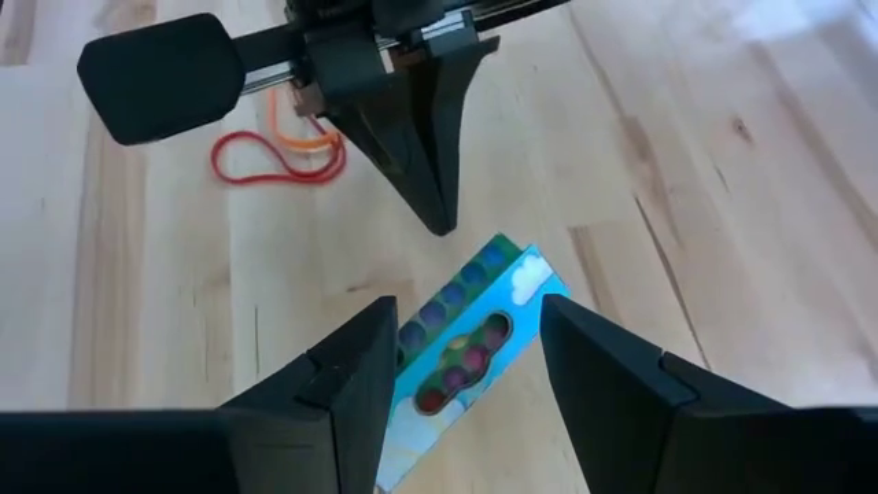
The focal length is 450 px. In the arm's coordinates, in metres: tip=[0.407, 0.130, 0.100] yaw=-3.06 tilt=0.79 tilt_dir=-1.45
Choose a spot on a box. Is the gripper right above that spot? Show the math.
Box: pixel (464, 336)
Going straight down, the gripper lands at: (477, 334)
Error right in the image: about -0.004 m
Error up in the image: about -0.001 m
Image right, in the arm's axes = (cos(yaw), sin(yaw)) = (cos(-3.06), sin(-3.06)) = (-0.997, -0.082)
Image up, in the arm's axes = (-sin(yaw), cos(yaw)) = (0.082, -0.997)
Move = error right * image right + error up * image up = -0.004 * (-0.997, -0.082) + (-0.001) * (0.082, -0.997) = (0.004, 0.001) m
Goal = tip + move = (0.407, 0.130) + (0.004, 0.001) = (0.411, 0.131) m
Distance to move = sqrt(0.004^2 + 0.001^2) = 0.004 m
Lined up (within 0.02 m)? 0.004 < 0.02, so yes
